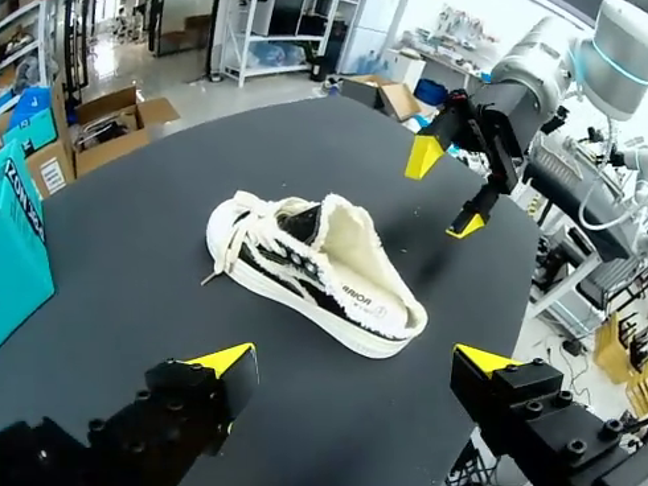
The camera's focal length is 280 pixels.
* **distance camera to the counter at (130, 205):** 34.2 centimeters.
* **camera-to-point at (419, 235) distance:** 41.0 centimeters.
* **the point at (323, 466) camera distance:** 19.0 centimeters.
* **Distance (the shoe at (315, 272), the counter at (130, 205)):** 31.6 centimeters.
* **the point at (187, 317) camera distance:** 26.1 centimeters.
